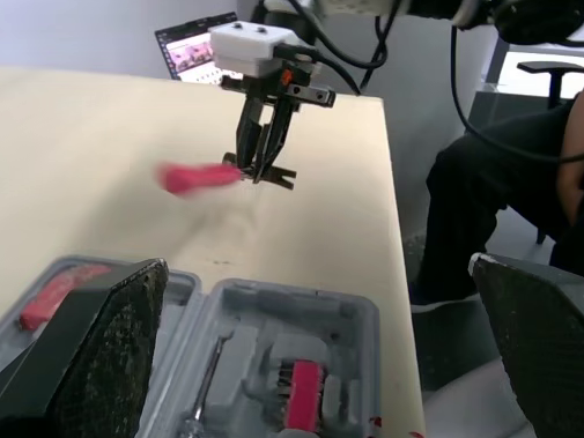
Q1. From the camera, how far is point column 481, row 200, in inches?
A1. 39.5in

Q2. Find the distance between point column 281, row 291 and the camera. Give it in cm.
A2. 32.5cm

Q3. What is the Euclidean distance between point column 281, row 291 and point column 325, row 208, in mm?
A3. 140mm

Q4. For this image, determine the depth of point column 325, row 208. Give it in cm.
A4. 44.5cm

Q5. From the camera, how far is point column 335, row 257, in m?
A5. 0.384m

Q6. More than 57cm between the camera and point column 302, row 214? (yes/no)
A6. no

